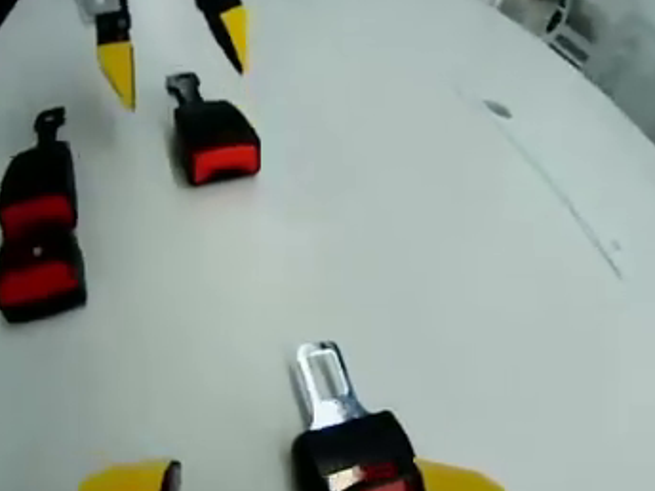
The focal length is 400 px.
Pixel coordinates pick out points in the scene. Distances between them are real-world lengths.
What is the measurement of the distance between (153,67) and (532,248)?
0.385m

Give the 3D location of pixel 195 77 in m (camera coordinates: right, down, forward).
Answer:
(-0.115, -0.156, 0.331)

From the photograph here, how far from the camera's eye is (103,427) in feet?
0.502

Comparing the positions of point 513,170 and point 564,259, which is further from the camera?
point 513,170

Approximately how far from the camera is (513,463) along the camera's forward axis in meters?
0.190

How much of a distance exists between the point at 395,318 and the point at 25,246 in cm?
21.0

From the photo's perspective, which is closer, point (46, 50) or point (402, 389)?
point (402, 389)

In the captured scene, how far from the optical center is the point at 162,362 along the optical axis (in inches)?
7.12

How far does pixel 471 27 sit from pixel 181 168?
2.354 ft

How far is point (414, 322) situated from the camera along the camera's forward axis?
0.232 meters

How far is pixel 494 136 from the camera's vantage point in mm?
408

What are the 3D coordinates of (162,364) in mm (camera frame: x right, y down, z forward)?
(-80, 58, 180)

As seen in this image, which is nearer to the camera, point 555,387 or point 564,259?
point 555,387

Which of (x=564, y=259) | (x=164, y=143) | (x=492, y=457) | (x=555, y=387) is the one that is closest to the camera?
(x=492, y=457)

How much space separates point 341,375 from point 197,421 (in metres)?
0.074

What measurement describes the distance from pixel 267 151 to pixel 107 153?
0.394ft

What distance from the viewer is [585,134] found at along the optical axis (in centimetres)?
52.2

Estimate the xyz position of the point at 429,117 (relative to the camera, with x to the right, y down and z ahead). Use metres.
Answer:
(0.106, -0.132, 0.391)

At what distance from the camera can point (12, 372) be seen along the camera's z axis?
153 mm

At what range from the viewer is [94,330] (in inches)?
7.12

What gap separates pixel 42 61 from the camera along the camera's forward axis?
0.334 metres

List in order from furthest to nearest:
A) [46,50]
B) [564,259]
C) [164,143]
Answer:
[46,50] > [564,259] > [164,143]

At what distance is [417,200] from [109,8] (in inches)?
9.91
